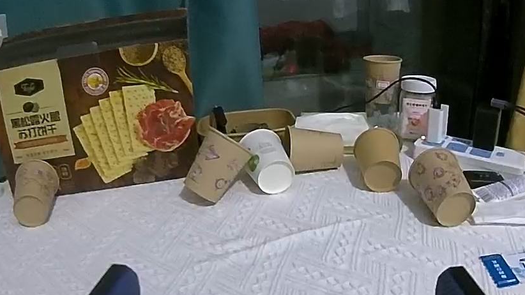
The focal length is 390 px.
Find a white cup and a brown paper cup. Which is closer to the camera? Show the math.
White cup: at (273, 170), depth ~ 54.1 cm
Brown paper cup: at (437, 178), depth ~ 45.3 cm
Depths: 45.3 < 54.1
Closer: brown paper cup
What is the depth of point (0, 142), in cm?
49.9
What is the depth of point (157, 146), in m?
0.584
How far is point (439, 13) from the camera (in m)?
1.169
